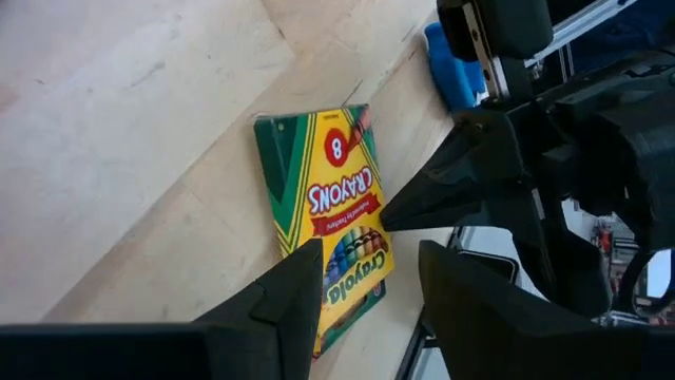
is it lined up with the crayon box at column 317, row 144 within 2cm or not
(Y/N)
N.
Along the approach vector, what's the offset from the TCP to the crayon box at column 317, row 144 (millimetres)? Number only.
57
